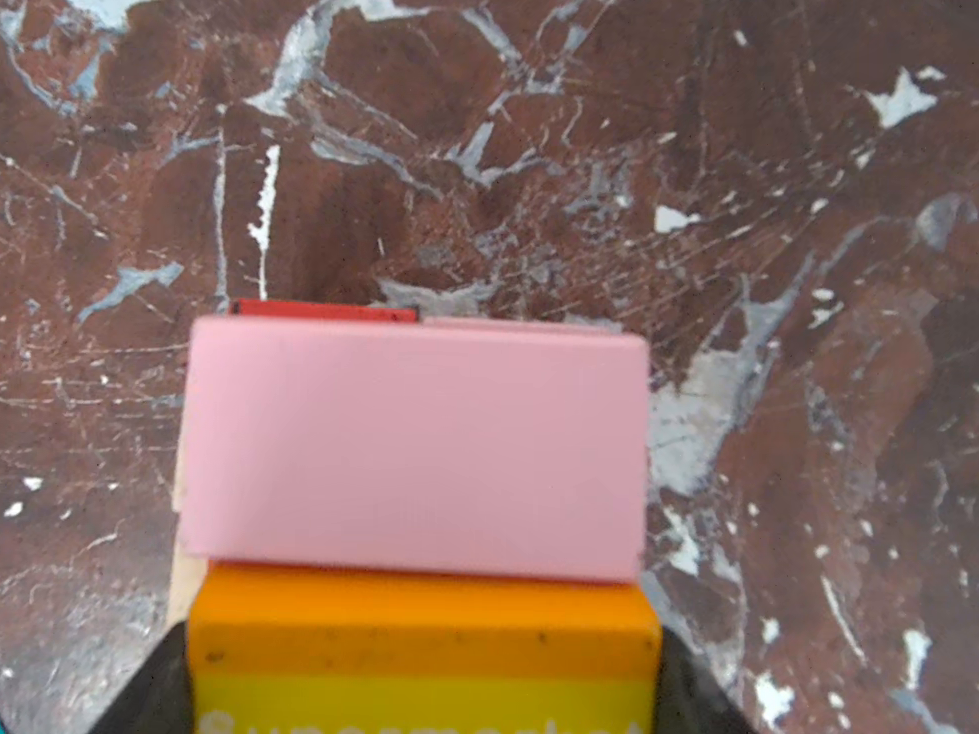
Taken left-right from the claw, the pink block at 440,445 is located 0.4 cm to the right.
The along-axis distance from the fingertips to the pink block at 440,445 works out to 0.7 cm.
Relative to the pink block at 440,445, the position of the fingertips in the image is lower.
